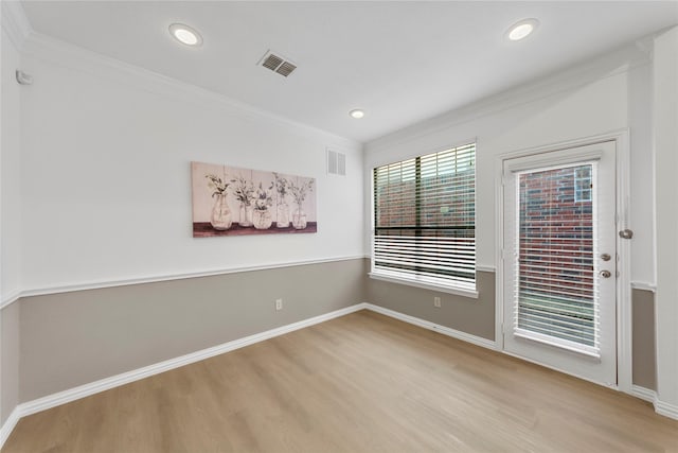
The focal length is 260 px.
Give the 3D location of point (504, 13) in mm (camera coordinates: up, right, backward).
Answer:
(1380, 1074, -1656)

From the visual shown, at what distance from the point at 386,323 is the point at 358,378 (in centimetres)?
136

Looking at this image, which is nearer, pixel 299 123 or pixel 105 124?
pixel 105 124

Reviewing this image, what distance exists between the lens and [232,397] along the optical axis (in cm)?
199

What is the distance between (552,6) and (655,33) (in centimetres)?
94

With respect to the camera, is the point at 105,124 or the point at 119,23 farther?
the point at 105,124

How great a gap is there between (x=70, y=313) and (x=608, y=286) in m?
4.28

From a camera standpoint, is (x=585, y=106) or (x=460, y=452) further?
(x=585, y=106)

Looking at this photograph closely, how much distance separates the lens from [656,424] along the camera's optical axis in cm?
169

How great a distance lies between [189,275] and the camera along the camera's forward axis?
8.18ft

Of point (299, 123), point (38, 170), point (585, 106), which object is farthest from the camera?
point (299, 123)

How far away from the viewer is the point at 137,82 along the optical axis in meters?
2.22

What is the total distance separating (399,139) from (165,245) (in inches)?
123

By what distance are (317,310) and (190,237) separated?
6.14 ft

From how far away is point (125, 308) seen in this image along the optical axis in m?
2.18

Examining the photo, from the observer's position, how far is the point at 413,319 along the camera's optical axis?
3.46 metres

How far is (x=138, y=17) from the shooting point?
1.67 m

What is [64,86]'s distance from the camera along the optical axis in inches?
76.5

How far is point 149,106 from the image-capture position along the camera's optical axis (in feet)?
7.50

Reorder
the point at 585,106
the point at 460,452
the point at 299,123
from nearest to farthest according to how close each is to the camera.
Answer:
the point at 460,452, the point at 585,106, the point at 299,123

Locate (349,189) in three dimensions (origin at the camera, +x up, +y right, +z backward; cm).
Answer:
(58, 16, -397)

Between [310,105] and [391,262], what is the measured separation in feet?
7.93

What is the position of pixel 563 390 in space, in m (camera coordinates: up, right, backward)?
(-1.32, 1.80, -2.05)
